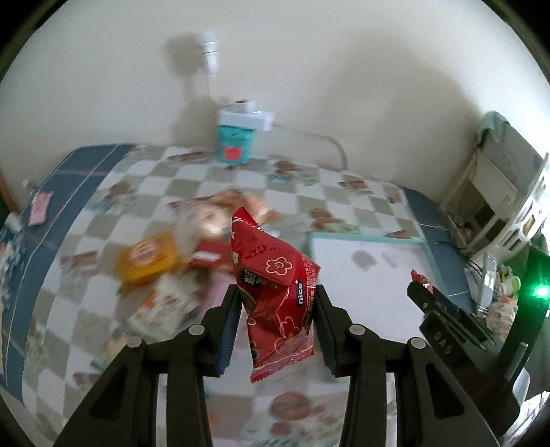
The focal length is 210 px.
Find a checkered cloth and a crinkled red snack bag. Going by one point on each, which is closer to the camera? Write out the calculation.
Checkered cloth: pixel (103, 221), depth ≈ 29.8 cm
Crinkled red snack bag: pixel (275, 278), depth ≈ 9.7 cm
Compare the depths: 9.7 < 29.8
Closer: crinkled red snack bag
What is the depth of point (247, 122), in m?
0.401
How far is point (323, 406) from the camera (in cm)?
19.9
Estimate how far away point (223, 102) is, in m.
0.394
